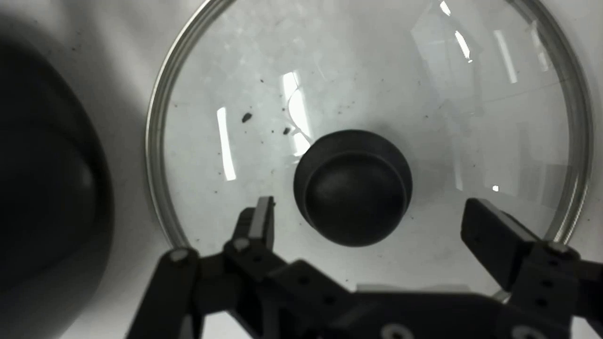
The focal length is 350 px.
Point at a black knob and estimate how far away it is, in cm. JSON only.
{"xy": [352, 180], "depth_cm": 16.7}
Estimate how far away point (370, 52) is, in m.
0.196
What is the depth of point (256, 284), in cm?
10.0
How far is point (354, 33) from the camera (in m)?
0.194
